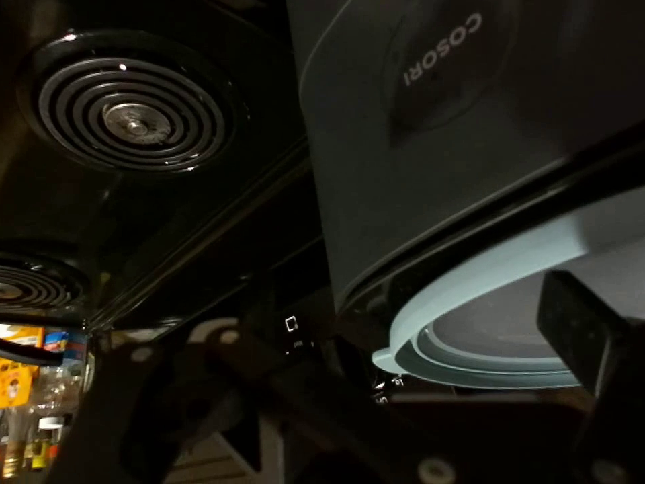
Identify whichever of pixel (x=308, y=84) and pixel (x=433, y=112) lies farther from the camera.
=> pixel (x=308, y=84)
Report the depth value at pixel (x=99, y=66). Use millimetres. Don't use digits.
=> three hundred seventy millimetres
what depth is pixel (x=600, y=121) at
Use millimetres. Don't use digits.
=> one hundred thirty-one millimetres
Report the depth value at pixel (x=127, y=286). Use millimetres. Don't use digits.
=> seven hundred sixty-seven millimetres
